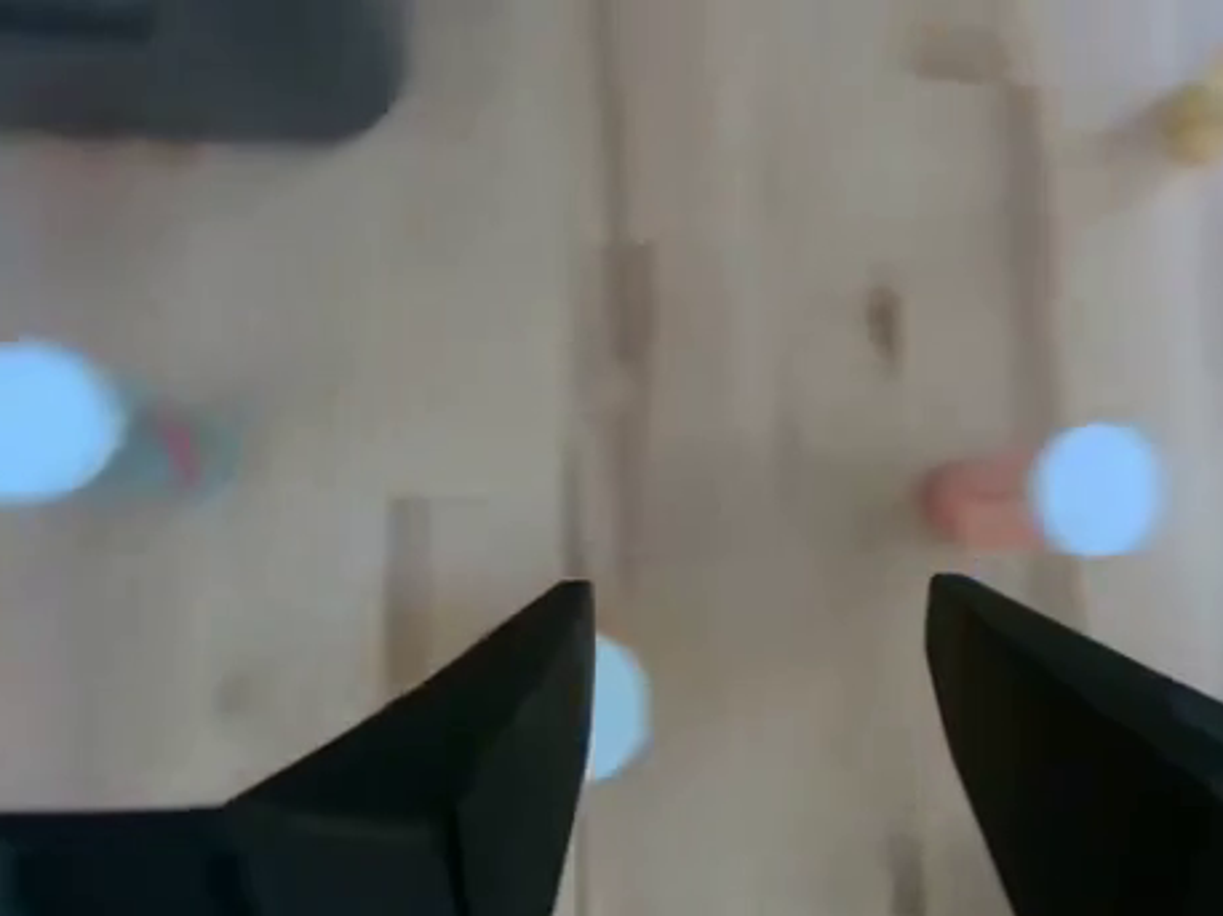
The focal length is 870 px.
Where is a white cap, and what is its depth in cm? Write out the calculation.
Position in the image: (22, 428)
Endpoints: (25, 343), (25, 503)
Span in pixels = 503 - 343 = 160 px
Actual span: about 2.7 cm
Distance from the camera = focal length * actual span / span in pixels = 870 * 2.7 / 160 = 14.7 cm
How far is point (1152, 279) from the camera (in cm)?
24.1
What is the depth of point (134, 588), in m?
0.200
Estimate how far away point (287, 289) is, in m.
0.211
